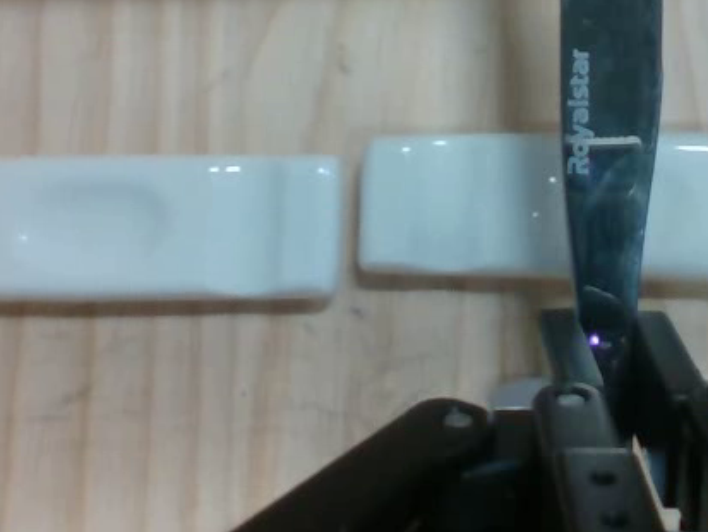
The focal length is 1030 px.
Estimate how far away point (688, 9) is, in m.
0.252
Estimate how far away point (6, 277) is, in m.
0.244
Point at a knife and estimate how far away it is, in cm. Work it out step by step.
Position in the image: (602, 62)
Edges: (561, 94), (660, 94)
Span in pixels = 660 - 561 = 99 px
Real span ≈ 1.7 cm
Distance = focal length × real span / span in pixels = 1030 × 1.7 / 99 = 17.7 cm
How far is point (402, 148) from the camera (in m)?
0.243
